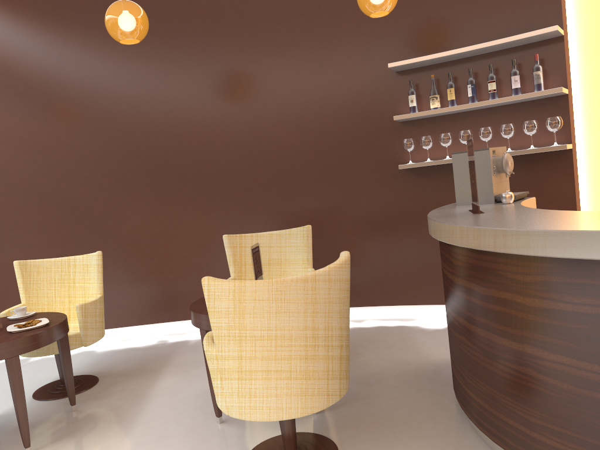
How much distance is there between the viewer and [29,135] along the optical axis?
17.0 feet

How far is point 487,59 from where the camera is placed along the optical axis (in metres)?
4.31

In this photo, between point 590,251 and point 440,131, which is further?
point 440,131

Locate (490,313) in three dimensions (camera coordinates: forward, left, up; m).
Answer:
(2.27, -0.83, -0.39)

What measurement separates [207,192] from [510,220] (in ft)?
11.3

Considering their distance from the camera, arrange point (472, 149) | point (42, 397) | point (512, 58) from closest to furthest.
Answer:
point (472, 149)
point (42, 397)
point (512, 58)

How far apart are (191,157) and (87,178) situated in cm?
109

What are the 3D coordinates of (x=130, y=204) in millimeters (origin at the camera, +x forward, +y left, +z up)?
(5244, 1712, 210)

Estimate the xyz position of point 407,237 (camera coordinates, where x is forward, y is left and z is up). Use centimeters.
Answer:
(480, -99, -11)

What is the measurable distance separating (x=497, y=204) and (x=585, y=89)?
2354mm

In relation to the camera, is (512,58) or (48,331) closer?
(48,331)

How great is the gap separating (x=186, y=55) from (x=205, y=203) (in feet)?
4.76

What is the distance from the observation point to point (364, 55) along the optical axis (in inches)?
186

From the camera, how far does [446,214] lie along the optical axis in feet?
9.33

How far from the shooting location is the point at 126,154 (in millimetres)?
5199

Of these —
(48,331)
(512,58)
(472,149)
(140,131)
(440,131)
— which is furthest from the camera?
(140,131)

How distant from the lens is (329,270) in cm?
228

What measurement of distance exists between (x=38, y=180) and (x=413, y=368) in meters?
4.05

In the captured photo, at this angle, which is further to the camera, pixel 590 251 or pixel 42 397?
pixel 42 397

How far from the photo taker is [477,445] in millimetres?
2532

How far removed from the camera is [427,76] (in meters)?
4.55

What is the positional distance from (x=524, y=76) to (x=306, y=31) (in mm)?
1968

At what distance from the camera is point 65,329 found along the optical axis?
3.32m
